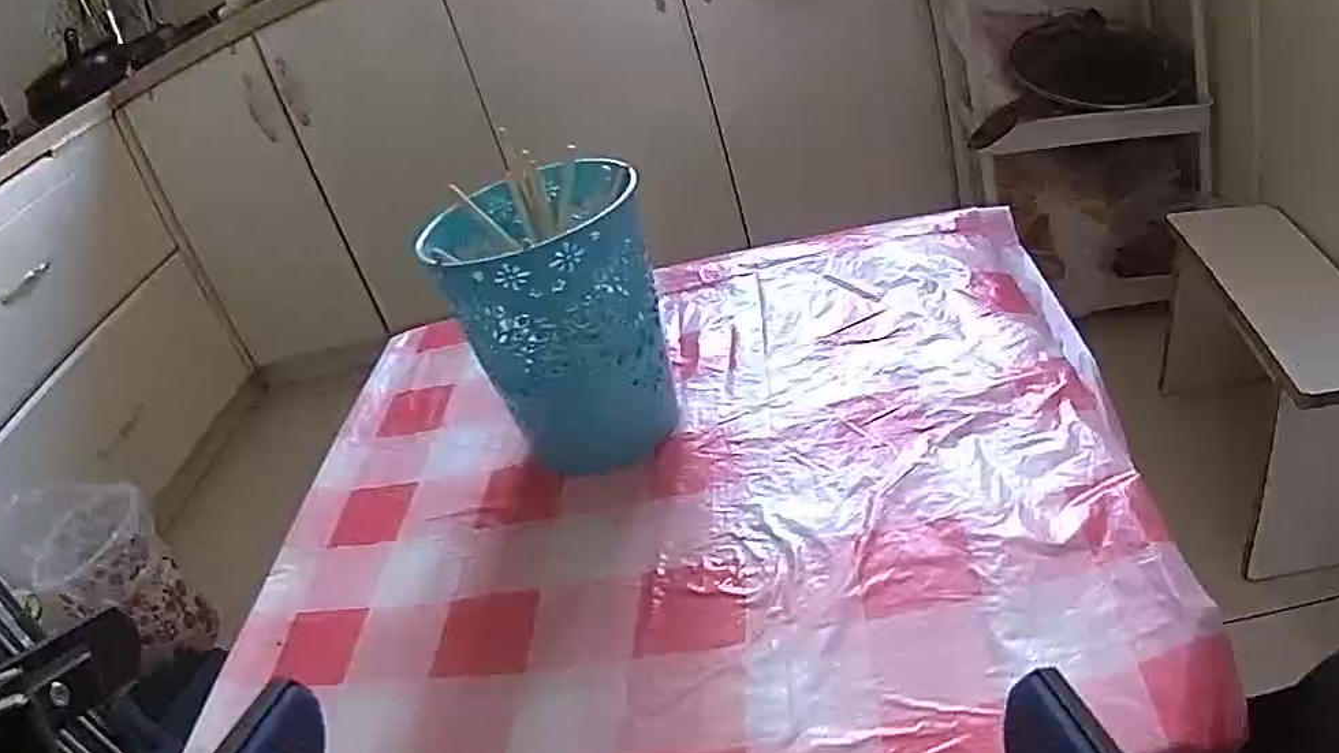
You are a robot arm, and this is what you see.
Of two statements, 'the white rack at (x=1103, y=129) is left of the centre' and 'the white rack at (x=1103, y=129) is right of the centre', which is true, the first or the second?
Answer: the second
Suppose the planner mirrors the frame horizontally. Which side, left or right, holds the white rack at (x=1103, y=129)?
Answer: left
